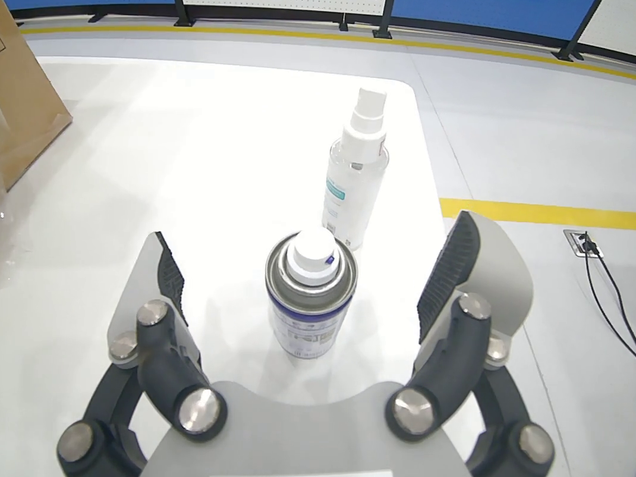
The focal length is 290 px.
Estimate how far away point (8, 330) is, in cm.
20.3
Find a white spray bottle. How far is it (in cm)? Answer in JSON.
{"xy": [359, 157], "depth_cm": 17.5}
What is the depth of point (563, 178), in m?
1.246
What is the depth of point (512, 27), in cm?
203.0
